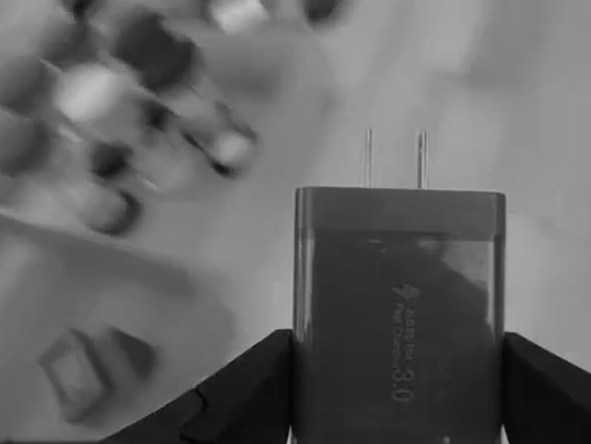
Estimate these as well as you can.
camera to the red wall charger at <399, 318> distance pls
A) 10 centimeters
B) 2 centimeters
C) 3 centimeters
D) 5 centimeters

A

